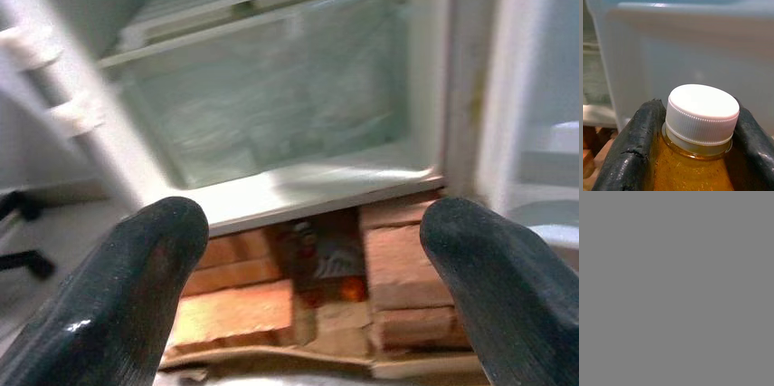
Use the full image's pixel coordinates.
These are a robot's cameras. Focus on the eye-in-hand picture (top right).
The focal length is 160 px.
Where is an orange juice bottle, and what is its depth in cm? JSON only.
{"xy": [702, 113], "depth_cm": 5.8}
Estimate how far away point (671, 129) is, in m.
0.07
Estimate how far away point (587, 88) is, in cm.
60.6
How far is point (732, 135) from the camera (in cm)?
6.7
